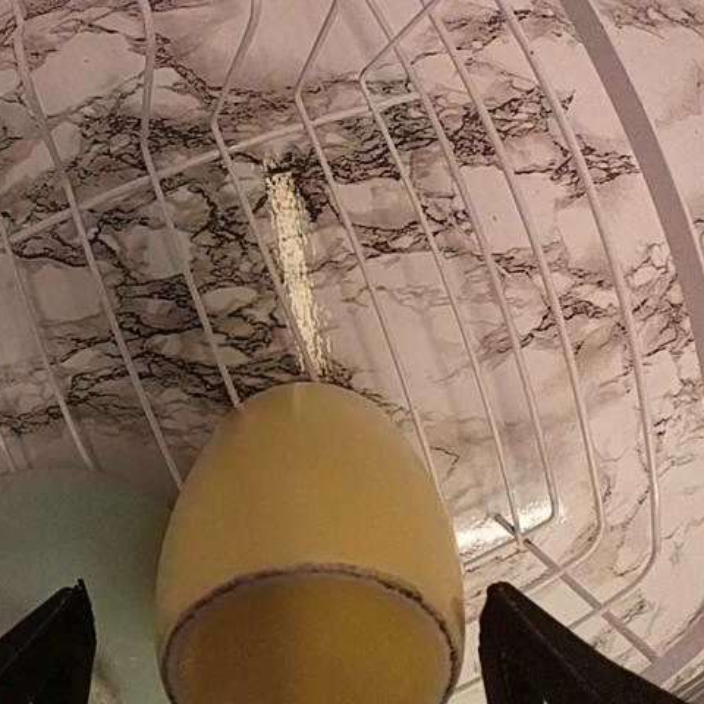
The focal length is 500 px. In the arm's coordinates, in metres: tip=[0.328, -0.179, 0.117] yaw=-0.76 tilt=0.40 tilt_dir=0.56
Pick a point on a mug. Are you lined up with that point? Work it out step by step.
Mug: at (311, 583)
Going straight down, the gripper lands at: (285, 618)
Offset right in the image ≈ 0.003 m
Offset up in the image ≈ 0.018 m
Image right, in the arm's axes = (cos(yaw), sin(yaw)) = (cos(-0.76), sin(-0.76)) = (0.725, -0.689)
Image up, in the arm's axes = (-sin(yaw), cos(yaw)) = (0.689, 0.725)
Move = offset right · image right + offset up · image up = 0.003 · (0.725, -0.689) + 0.018 · (0.689, 0.725) = (0.015, 0.011) m
Target = tip + move = (0.328, -0.179) + (0.015, 0.011) = (0.343, -0.168) m
Distance to move = √(0.015² + 0.011²) = 0.019 m
Lined up (within 0.02 m)? 0.019 < 0.02, so yes
